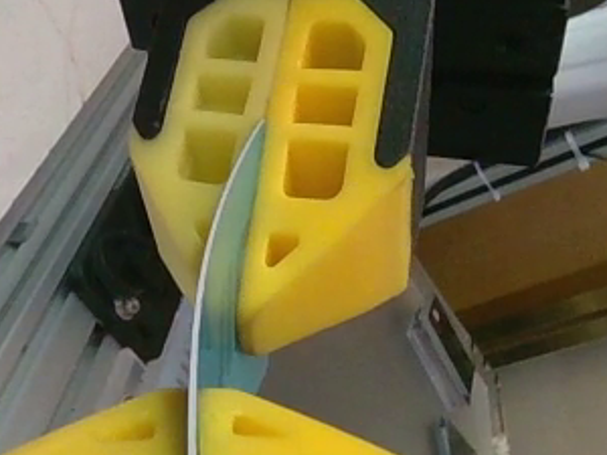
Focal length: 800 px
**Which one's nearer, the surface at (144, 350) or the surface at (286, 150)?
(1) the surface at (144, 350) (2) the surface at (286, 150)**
2

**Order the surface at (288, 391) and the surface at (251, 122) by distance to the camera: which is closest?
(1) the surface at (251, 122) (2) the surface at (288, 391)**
1

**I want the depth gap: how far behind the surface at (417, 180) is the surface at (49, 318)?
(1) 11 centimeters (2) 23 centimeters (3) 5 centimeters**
2

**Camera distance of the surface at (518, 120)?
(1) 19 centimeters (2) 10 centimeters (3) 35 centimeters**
1

